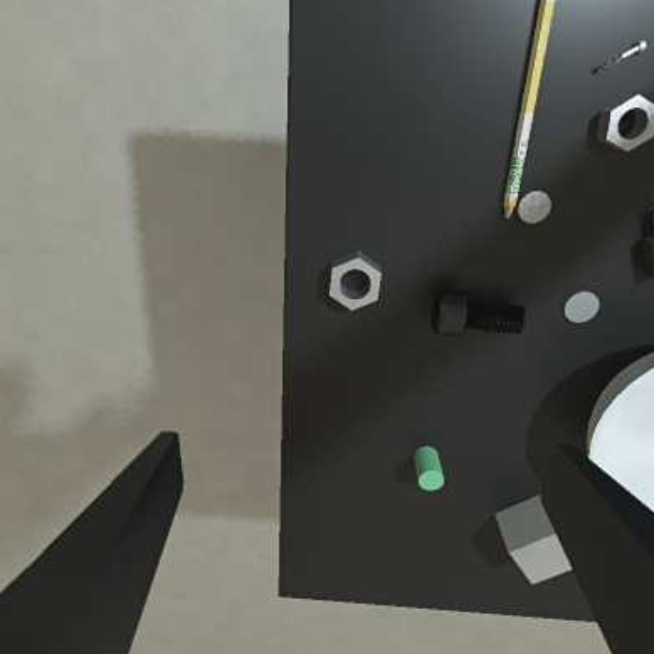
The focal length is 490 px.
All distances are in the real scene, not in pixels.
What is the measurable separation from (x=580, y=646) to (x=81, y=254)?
178.1cm

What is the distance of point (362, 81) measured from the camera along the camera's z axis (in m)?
0.291

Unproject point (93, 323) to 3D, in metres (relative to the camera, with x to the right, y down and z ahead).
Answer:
(-0.531, -0.009, 1.117)

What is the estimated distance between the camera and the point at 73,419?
4.037 feet

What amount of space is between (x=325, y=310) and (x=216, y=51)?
29.21 inches

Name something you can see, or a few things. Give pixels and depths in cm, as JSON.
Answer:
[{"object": "bolt", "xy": [473, 315], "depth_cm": 32.5}, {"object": "pencil", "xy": [532, 83], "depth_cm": 28.2}, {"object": "cap", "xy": [429, 468], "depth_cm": 37.4}, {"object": "coin", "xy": [533, 207], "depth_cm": 31.5}, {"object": "nut", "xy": [360, 295], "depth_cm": 33.5}]

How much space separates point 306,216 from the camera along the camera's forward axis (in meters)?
0.325

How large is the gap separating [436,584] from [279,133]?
31.22 inches

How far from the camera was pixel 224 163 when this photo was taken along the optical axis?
96.2 centimetres

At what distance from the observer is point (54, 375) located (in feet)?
3.868

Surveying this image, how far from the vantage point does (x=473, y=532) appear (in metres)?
0.433

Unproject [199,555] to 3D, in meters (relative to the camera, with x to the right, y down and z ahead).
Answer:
(-0.369, 0.659, 1.413)

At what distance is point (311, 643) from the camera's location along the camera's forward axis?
1.555 m

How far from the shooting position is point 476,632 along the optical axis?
1.501 metres
